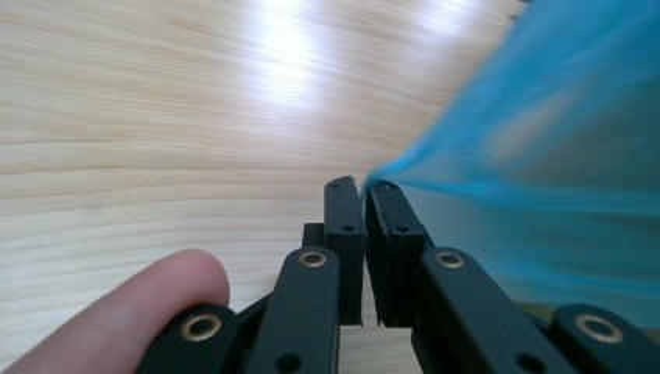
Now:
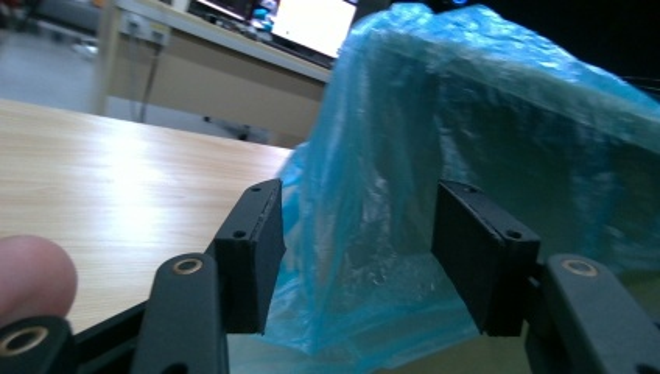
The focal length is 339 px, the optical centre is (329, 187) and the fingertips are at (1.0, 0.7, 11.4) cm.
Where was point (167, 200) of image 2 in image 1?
[338, 18]
